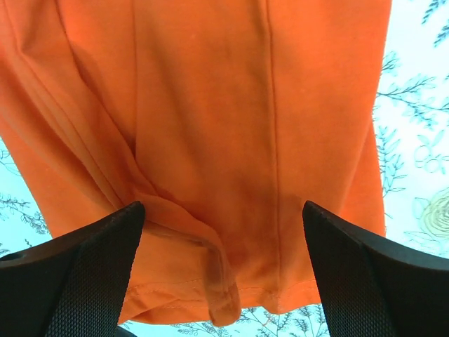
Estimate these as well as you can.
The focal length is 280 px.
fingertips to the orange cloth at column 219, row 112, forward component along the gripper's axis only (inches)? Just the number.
1.4
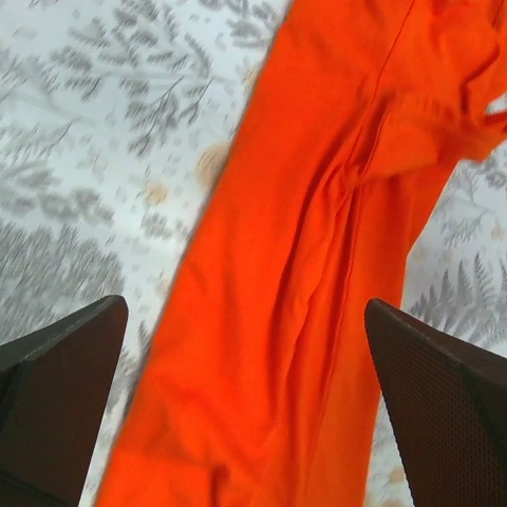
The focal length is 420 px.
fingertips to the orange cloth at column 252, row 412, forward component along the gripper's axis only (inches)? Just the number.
1.1
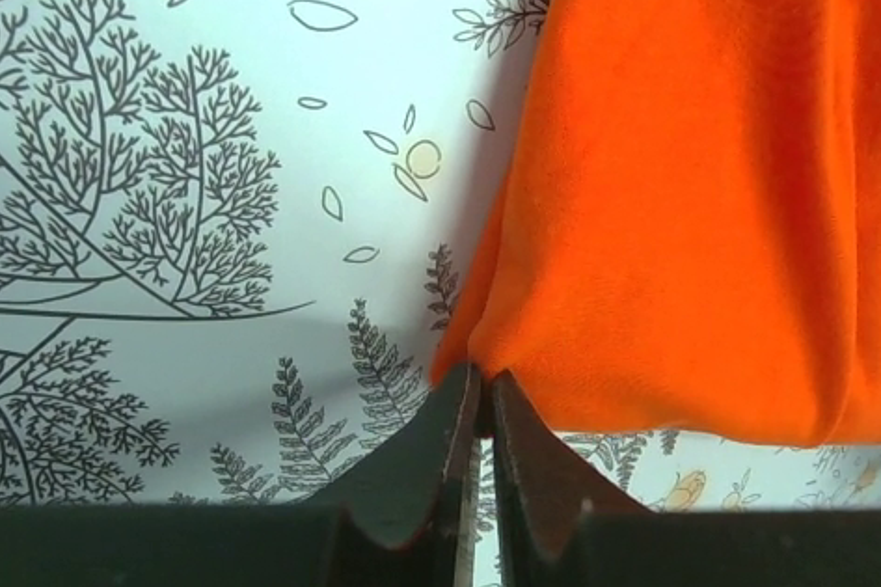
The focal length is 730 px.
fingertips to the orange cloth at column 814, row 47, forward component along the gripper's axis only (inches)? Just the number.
2.0
